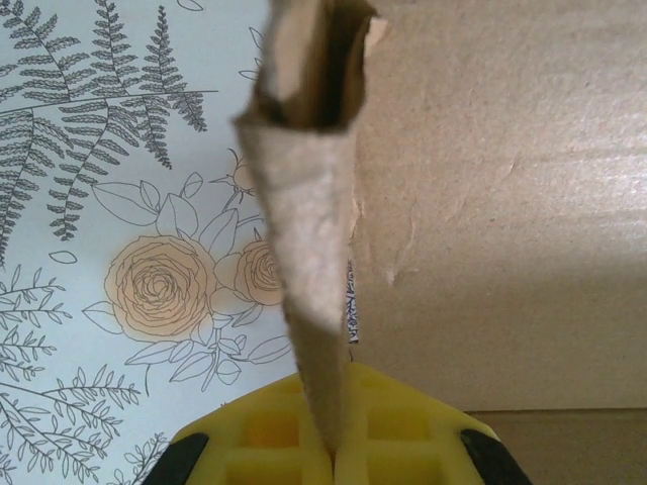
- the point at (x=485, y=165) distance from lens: 146 mm
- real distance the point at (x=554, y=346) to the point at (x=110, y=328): 169 mm
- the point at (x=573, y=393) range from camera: 155 mm
